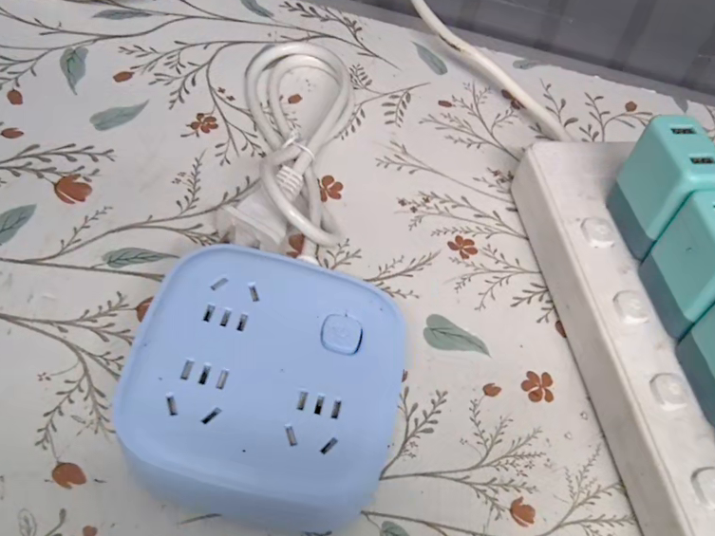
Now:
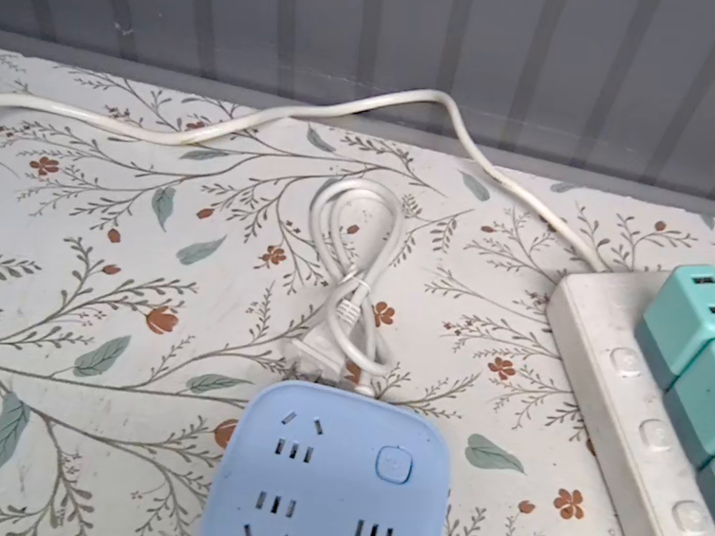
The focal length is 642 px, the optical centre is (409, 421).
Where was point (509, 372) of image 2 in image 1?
[471, 251]
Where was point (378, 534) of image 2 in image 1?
[324, 407]
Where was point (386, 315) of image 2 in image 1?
[334, 189]
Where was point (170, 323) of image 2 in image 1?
[83, 193]
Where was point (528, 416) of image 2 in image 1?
[492, 297]
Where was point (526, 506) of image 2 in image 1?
[491, 388]
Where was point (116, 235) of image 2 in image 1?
[17, 97]
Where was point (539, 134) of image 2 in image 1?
[500, 10]
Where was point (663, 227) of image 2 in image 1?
[633, 108]
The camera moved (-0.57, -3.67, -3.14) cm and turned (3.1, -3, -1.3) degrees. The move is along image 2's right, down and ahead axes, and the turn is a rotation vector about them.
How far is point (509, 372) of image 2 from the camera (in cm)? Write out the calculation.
In image 1: (471, 251)
Lens distortion: small, but non-square pixels can throw off triangulation
Depth: about 36.1 cm
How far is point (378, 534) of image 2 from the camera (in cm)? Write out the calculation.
In image 1: (324, 407)
Lens distortion: small, but non-square pixels can throw off triangulation
Depth: about 26.8 cm
